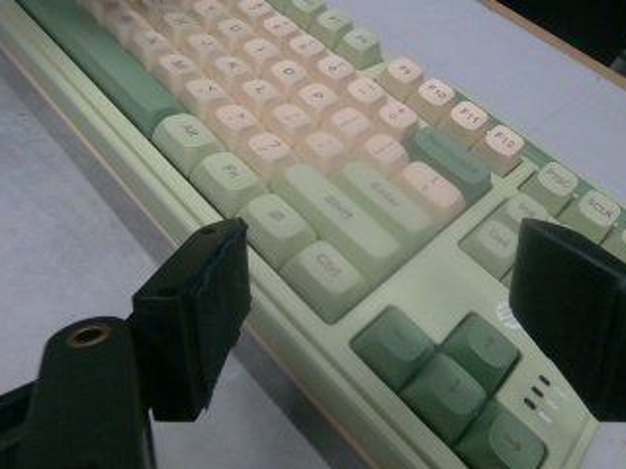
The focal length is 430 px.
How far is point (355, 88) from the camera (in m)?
0.18
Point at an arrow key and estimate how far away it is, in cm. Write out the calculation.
Pixel: (447, 376)
Edge pixels: (425, 418), (468, 375)
Apparent size = sqrt((468 - 425)**2 + (418 - 375)**2) = 61 px
Real size ~ 1.6 cm
Depth = focal length * real size / apparent size = 430 * 1.6 / 61 = 11.3 cm
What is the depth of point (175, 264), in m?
0.07
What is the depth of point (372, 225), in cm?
14.0
